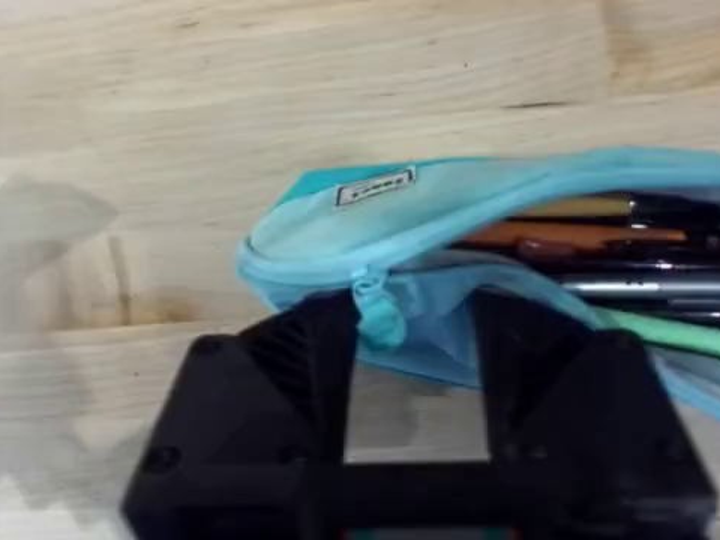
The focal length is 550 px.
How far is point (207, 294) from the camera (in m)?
0.271
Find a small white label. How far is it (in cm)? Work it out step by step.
Pixel: (368, 188)
Opposite edges: (337, 197), (414, 176)
Span in pixels = √((414 − 337)² + (197 − 176)²) = 80 px
Real span ≈ 3.3 cm
Distance from the camera = focal length × real span / span in pixels = 550 × 3.3 / 80 = 22.7 cm
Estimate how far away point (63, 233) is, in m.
0.277
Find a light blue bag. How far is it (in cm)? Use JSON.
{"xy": [359, 230], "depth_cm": 20.1}
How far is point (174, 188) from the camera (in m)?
0.272
